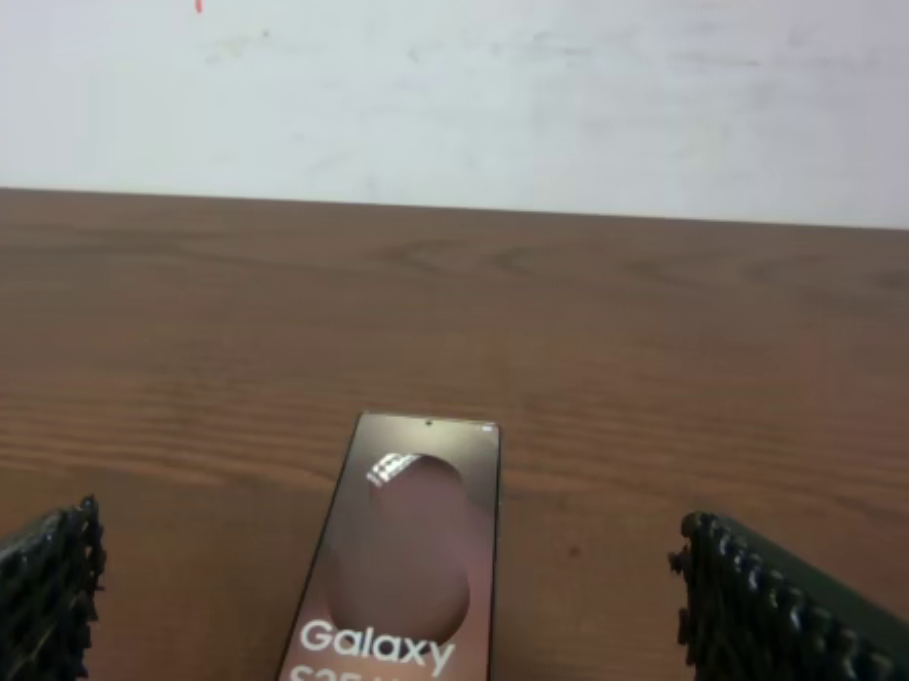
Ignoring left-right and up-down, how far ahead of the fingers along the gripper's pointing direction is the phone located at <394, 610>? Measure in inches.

4.4

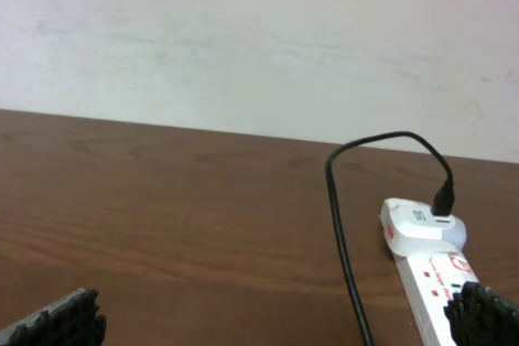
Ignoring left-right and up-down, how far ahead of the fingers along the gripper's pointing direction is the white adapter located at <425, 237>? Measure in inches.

8.2

